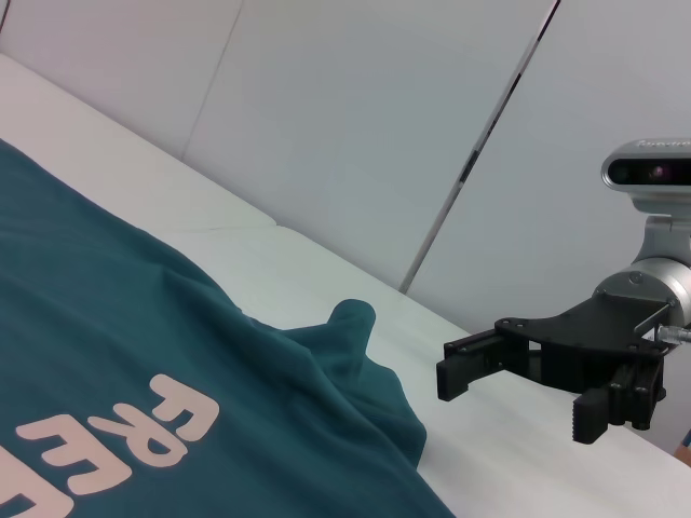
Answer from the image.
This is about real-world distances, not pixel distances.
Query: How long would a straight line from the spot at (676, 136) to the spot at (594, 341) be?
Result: 45.8cm.
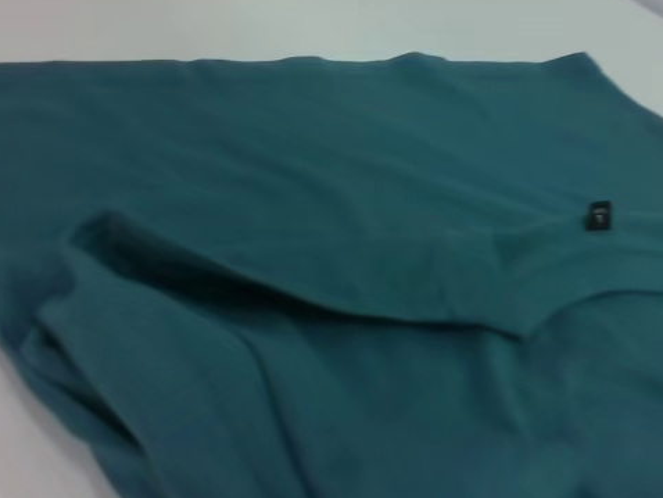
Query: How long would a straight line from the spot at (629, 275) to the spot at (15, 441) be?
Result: 29.7cm.
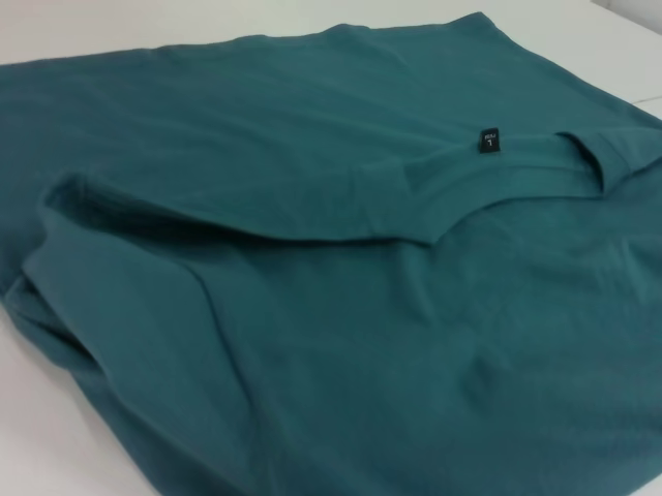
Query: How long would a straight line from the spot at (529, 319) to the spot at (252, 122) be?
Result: 21.7cm.
